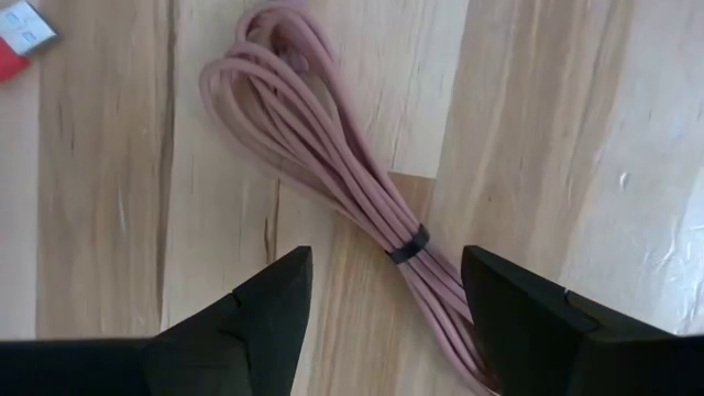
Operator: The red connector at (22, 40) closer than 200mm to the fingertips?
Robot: Yes.
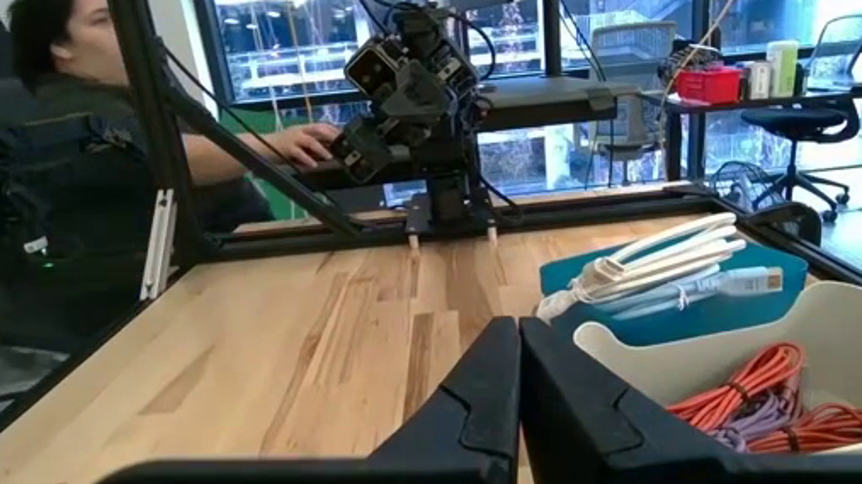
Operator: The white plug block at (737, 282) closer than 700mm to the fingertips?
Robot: Yes.
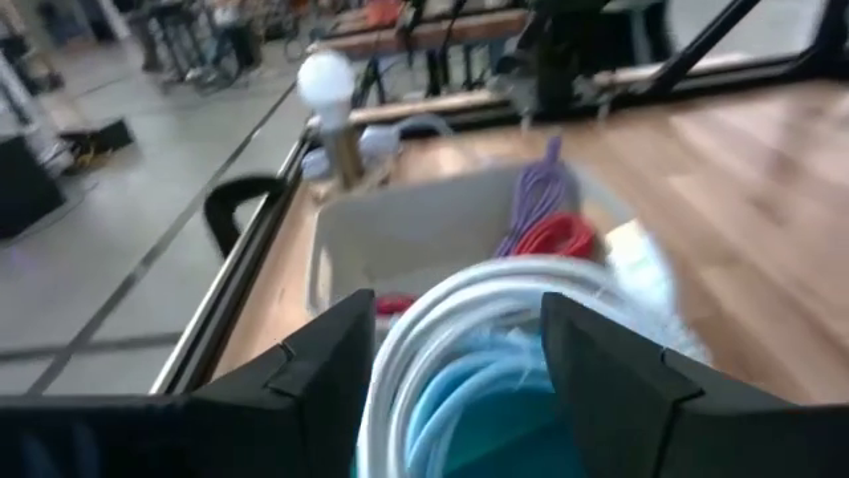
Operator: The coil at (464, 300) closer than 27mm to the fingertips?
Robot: No.
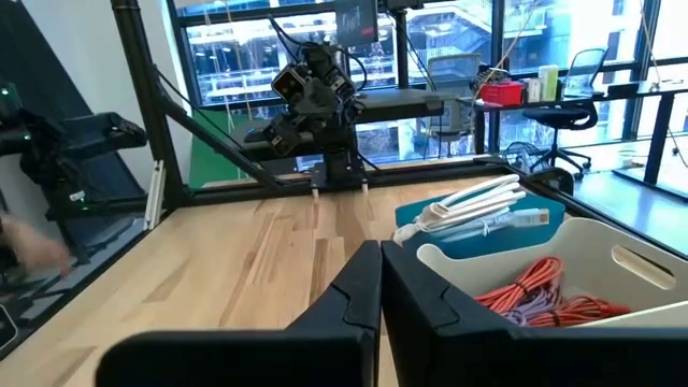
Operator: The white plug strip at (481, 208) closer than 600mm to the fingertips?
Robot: Yes.
